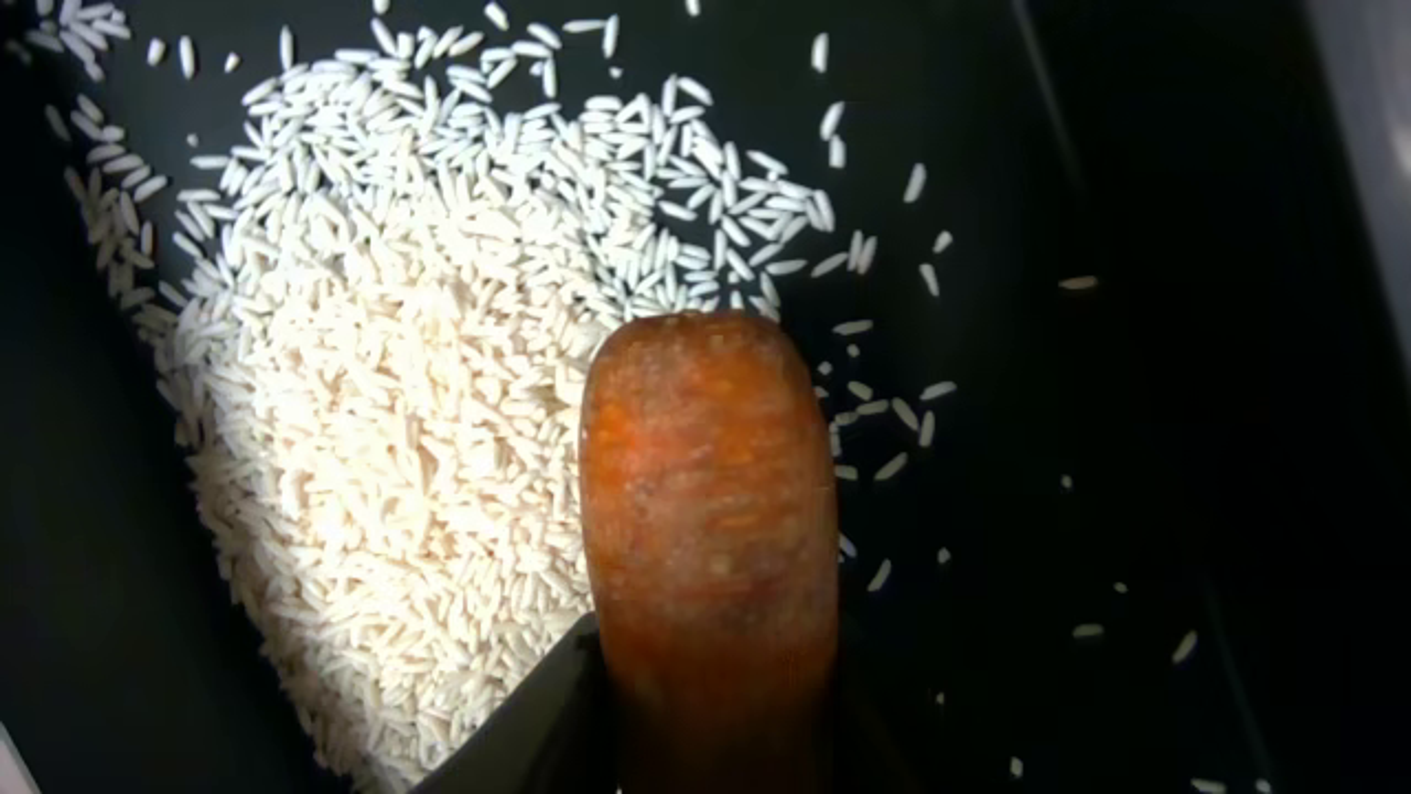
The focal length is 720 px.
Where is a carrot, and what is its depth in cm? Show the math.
Pixel: (708, 464)
Edges: (589, 559), (835, 550)
Apparent span = √((835 − 589)² + (559 − 550)²) = 246 px
True span ≈ 2.8 cm
Depth = focal length × true span / apparent span = 720 × 2.8 / 246 = 8.2 cm
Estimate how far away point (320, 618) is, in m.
0.13
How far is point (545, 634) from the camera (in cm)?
13.1
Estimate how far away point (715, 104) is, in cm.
12.2
